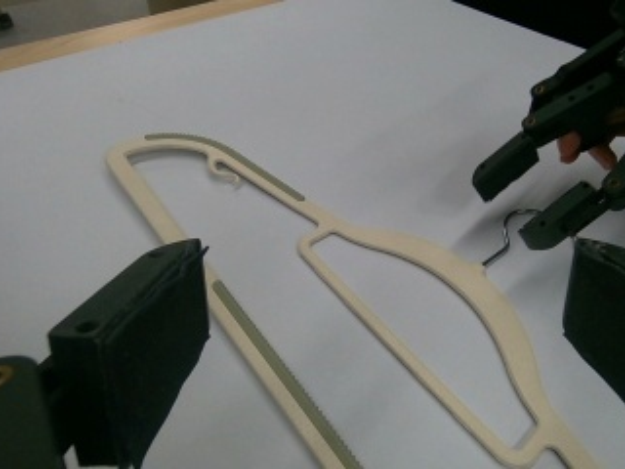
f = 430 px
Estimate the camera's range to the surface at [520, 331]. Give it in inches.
About 8.1 in.
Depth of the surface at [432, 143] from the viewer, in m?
About 0.319 m.
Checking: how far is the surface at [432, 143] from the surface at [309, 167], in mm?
About 100 mm.
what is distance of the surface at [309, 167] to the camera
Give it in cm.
About 29.3 cm.
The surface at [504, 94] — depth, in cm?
About 37.6 cm.
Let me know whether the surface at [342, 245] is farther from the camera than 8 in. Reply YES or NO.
YES.
